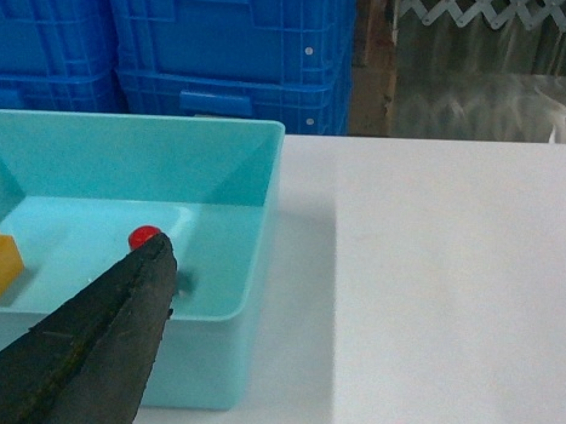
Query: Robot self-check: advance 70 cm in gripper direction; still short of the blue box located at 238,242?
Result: Nope
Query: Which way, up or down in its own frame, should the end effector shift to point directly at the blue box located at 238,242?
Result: Down
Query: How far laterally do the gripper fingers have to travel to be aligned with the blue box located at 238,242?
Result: 10 cm left
